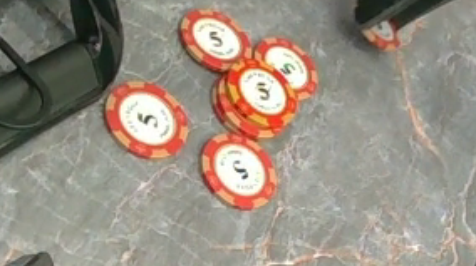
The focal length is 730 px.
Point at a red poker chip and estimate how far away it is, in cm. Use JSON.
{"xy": [144, 116], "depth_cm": 32.8}
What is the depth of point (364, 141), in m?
0.406
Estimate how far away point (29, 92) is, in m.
0.278
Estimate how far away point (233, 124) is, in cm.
35.3
